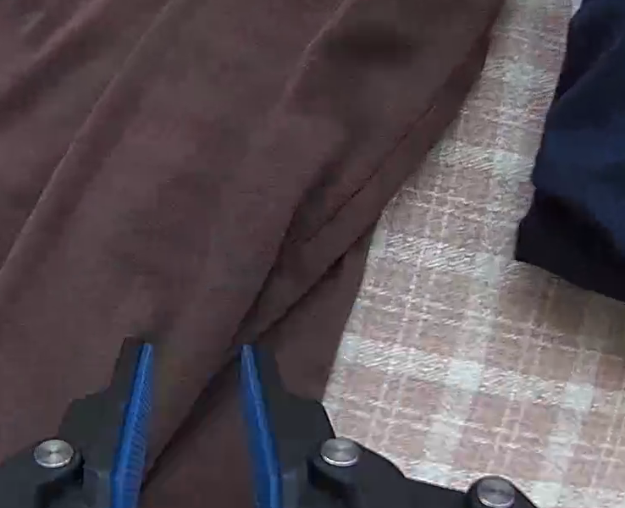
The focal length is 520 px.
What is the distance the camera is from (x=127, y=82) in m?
0.200

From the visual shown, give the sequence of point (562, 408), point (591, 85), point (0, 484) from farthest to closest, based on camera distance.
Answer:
point (562, 408) > point (591, 85) > point (0, 484)

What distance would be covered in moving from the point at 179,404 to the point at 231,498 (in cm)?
4.3

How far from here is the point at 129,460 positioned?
0.078 meters

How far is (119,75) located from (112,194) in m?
0.051

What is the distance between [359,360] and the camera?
187 millimetres

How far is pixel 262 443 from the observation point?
0.088 meters

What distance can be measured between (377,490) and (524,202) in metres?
0.145

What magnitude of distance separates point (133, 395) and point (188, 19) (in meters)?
0.170

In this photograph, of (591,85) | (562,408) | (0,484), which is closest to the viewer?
(0,484)

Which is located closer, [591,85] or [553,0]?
[591,85]

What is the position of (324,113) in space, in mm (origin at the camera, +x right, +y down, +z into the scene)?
(6, -51, 189)

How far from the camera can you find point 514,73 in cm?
19.5

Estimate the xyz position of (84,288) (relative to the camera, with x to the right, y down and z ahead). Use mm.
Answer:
(-91, 15, 195)

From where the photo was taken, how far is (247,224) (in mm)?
184

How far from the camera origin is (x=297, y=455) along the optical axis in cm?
8.5

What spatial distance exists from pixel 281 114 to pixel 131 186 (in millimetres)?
67

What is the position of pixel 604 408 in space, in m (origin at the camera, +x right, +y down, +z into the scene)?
(0.118, 0.061, 0.178)

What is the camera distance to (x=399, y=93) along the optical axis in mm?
189

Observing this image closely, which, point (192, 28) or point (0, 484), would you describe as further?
point (192, 28)

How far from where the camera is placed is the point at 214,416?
0.186 meters

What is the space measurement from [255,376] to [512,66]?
166mm

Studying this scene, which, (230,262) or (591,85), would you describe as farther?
(230,262)
